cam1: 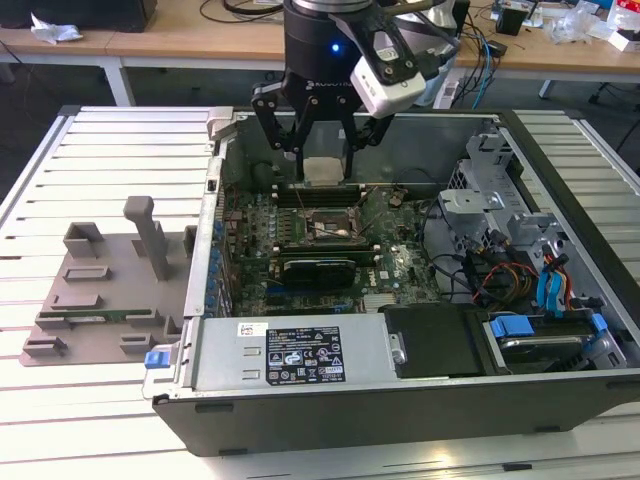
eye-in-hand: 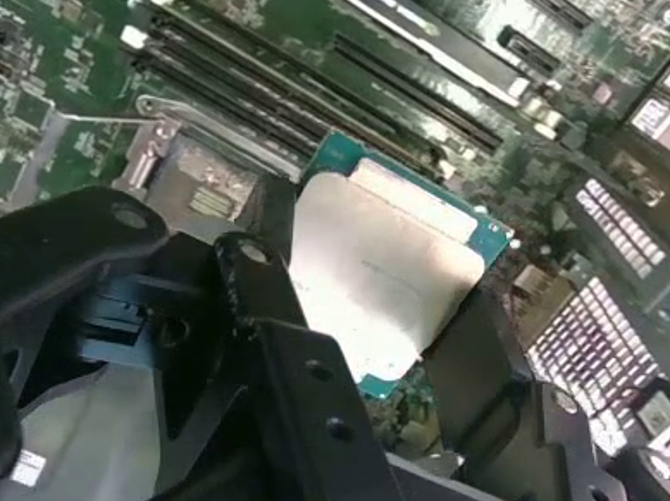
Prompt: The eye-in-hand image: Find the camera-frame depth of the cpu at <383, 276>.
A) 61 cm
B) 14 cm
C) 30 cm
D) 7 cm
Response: B

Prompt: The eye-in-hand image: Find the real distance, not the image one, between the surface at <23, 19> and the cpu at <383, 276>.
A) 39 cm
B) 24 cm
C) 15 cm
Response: B

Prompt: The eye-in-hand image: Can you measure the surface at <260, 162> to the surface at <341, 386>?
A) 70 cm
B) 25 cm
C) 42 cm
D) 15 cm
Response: B

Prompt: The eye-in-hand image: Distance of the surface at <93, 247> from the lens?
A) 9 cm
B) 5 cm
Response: A

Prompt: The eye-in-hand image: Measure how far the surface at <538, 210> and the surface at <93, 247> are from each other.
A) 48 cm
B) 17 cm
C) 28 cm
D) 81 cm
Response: C

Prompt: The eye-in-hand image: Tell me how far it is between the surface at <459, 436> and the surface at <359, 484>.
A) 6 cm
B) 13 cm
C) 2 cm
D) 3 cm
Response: A

